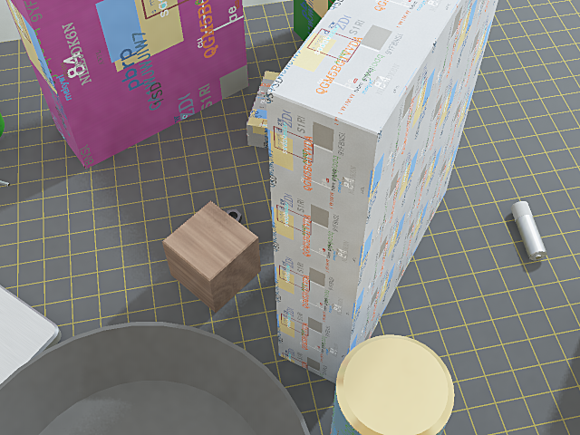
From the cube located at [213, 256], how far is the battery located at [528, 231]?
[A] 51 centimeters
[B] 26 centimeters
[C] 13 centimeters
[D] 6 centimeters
[B]
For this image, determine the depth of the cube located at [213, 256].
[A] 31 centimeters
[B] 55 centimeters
[B]
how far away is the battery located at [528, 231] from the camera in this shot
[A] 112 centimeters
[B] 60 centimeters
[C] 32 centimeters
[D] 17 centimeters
[B]
